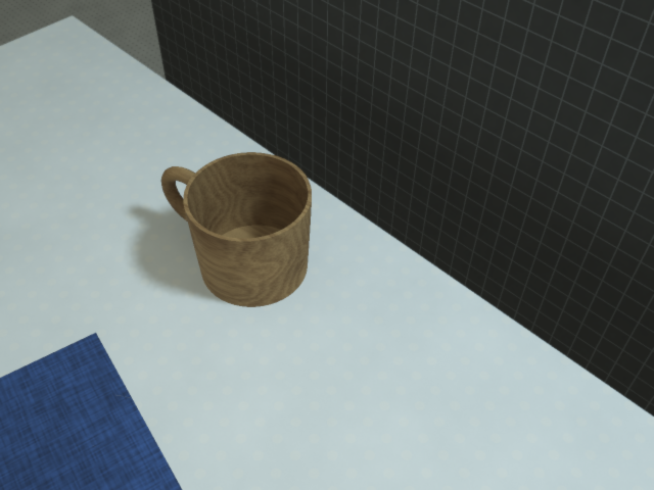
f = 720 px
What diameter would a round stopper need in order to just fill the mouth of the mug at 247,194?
About 8 centimetres.
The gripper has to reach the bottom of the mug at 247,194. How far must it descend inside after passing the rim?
About 6 centimetres.
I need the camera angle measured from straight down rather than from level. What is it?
About 42°.
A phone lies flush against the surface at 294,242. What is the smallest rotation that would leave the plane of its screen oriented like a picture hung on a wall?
About 3°.
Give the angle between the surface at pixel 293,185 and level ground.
About 88°.
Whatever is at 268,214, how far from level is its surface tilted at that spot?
About 87°.
